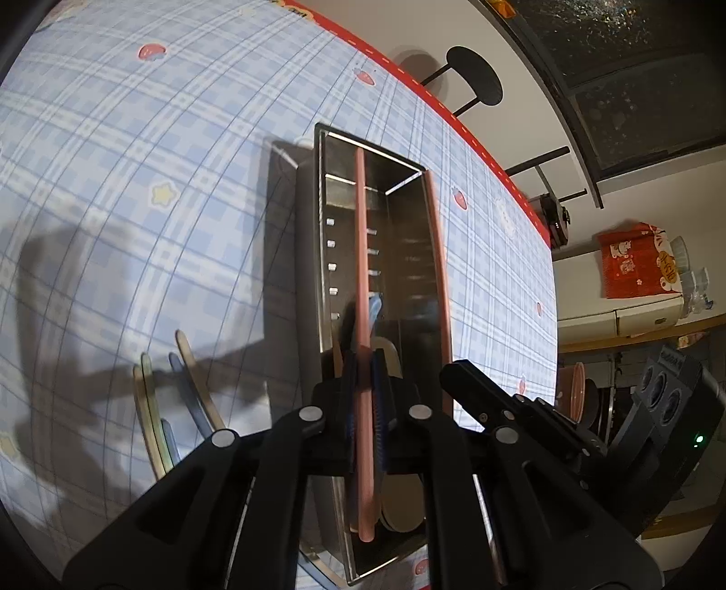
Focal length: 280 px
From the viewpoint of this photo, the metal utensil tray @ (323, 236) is 133mm away.
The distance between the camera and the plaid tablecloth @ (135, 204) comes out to 109mm.
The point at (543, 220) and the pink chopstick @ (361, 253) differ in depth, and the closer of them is the pink chopstick @ (361, 253).
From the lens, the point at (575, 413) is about 756mm away.
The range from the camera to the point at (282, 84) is 180mm.
